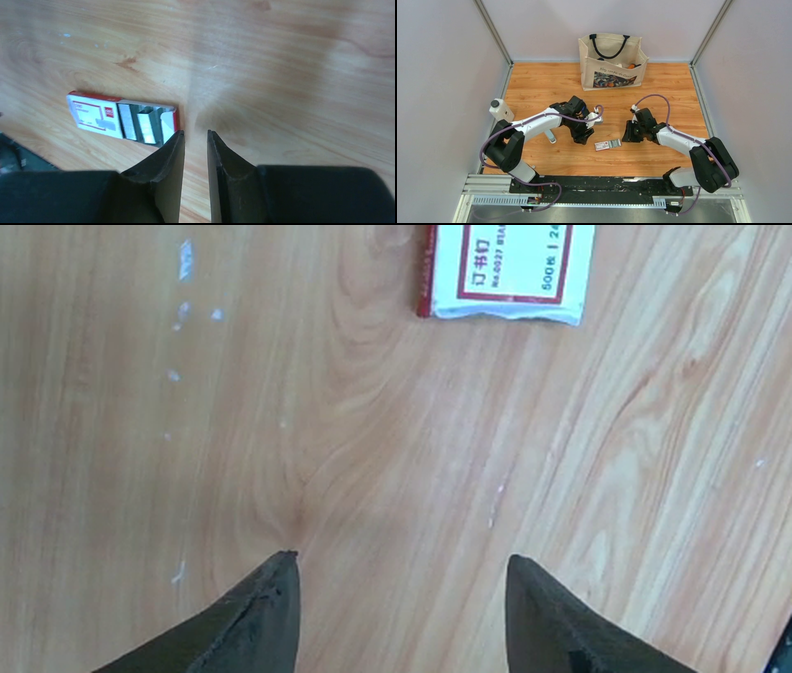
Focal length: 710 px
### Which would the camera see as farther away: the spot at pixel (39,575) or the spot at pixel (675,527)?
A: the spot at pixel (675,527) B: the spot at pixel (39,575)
A

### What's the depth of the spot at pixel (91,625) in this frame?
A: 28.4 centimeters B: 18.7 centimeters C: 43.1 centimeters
B

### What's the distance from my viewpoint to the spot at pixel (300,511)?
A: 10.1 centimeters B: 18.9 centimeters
B

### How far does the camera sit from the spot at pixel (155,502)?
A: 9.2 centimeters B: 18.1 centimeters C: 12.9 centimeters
B

